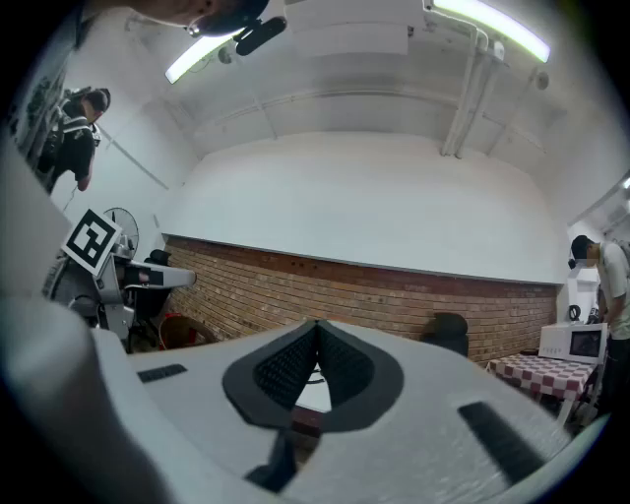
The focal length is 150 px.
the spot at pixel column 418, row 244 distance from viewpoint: 92.6 cm.
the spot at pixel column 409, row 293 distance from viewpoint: 95.0 cm.
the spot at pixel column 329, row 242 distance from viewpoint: 107.5 cm.
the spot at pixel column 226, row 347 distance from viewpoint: 6.3 cm.
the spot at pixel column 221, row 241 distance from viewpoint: 130.6 cm.
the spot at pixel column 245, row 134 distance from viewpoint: 183.5 cm.
